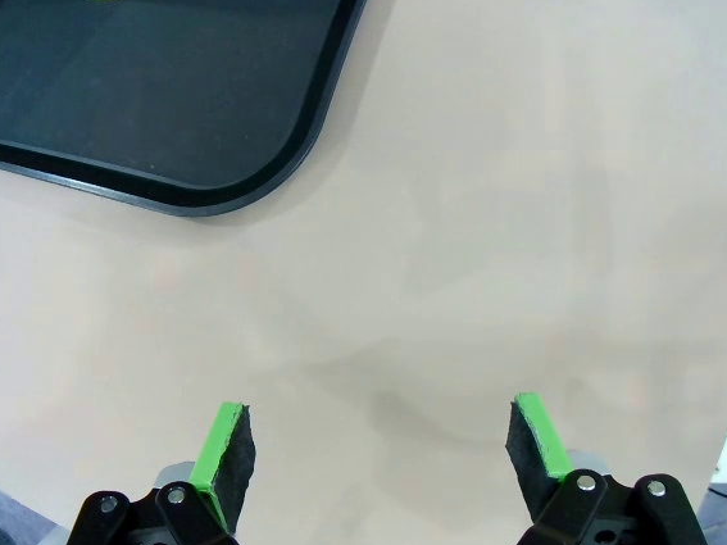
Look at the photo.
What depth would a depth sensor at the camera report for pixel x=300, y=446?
21.2 centimetres.
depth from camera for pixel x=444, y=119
21.6 centimetres.
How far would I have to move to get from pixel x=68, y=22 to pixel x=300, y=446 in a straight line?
27.2 centimetres.
